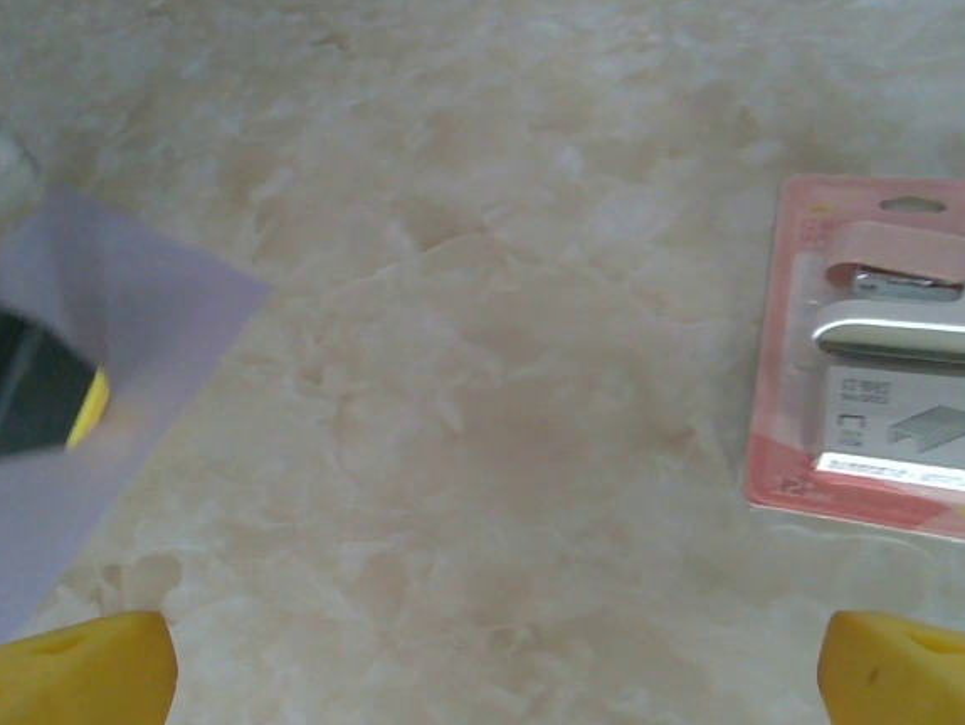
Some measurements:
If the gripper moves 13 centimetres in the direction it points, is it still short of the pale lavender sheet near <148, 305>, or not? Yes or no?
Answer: Yes.
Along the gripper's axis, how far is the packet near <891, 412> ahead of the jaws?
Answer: The packet near <891, 412> is 4.3 inches ahead.
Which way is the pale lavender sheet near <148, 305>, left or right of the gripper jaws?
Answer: Left, that's it.
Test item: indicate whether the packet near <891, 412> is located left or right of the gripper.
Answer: Right, judging by the image.
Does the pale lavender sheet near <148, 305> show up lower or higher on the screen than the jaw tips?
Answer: The pale lavender sheet near <148, 305> is higher in the image.
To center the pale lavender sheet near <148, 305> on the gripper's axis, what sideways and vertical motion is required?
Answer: It's 6.9 inches left and 1.3 inches down.
